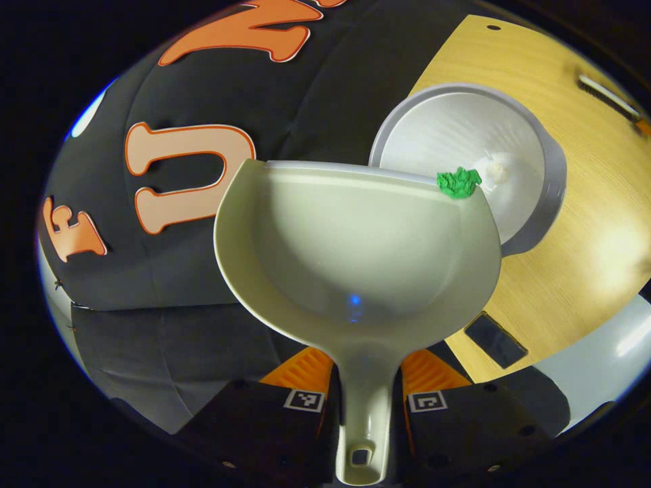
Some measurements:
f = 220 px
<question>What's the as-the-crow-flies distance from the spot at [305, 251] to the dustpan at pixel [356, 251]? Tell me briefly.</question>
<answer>Around 39 millimeters, point to point.</answer>
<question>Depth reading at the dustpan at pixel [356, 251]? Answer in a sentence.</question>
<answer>It's roughly 162 millimeters from the lens.</answer>
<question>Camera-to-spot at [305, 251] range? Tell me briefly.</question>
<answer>About 165 millimeters.</answer>
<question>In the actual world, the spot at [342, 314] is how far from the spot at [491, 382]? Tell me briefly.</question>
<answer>About 109 millimeters apart.</answer>
